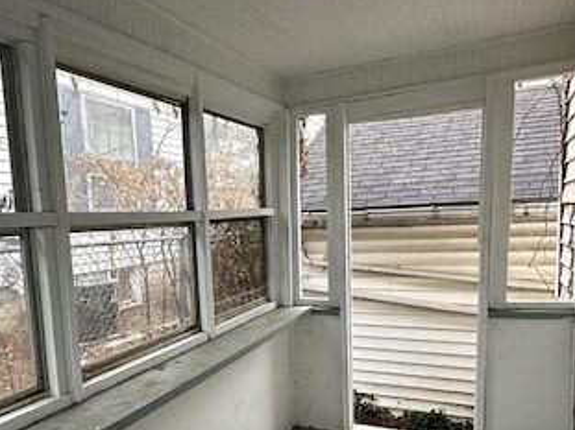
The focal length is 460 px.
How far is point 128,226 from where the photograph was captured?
76.0 inches

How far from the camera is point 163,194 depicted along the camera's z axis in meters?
2.19

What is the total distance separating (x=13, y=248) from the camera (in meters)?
1.48

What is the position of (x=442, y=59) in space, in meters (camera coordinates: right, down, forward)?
(0.91, -0.88, 2.87)

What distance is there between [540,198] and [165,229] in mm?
2199

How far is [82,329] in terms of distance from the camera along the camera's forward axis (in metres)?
1.68

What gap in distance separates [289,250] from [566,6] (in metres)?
1.98

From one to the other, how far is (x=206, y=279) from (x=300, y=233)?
107 centimetres

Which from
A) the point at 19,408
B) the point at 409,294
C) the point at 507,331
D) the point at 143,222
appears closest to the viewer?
the point at 19,408

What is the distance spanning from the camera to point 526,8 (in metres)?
2.35

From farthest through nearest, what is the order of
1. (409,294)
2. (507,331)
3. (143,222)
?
1. (409,294)
2. (507,331)
3. (143,222)

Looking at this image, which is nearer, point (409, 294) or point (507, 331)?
point (507, 331)

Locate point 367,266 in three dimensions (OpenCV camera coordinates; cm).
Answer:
(66, 47, 384)

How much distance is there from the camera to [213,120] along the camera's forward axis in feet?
8.72

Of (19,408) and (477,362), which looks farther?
(477,362)

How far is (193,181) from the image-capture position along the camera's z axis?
2364 millimetres

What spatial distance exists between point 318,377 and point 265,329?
86 cm

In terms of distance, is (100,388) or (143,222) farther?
(143,222)

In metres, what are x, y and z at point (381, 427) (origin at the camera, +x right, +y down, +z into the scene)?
(0.72, 1.65, 3.36)

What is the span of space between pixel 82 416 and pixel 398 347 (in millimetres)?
2709

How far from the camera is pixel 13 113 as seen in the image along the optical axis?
1.52 metres

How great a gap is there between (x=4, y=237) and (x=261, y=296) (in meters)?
1.87

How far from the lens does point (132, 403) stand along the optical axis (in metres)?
1.59
